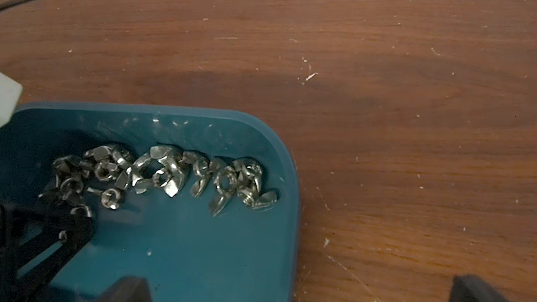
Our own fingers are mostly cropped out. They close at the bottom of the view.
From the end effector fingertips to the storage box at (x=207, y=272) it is 15 centimetres.
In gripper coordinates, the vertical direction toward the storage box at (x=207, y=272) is down.
